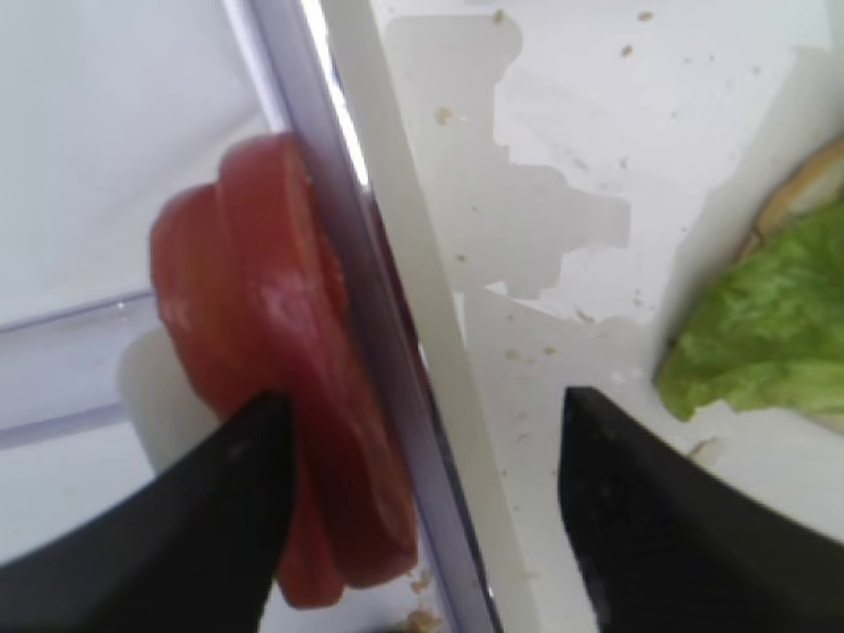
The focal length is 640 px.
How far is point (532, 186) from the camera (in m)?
0.159
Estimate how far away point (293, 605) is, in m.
0.133
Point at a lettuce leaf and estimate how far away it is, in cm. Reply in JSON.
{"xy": [760, 343], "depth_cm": 15.0}
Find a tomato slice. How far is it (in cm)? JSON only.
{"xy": [247, 276], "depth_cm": 10.6}
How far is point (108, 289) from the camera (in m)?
0.173
